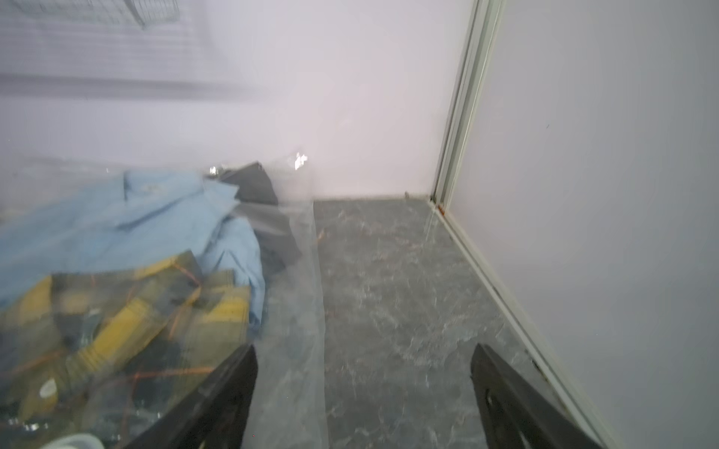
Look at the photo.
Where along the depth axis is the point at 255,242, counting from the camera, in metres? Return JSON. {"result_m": 0.333}
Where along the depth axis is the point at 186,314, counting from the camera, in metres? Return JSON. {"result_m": 0.239}
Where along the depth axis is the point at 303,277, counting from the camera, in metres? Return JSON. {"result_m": 0.348}
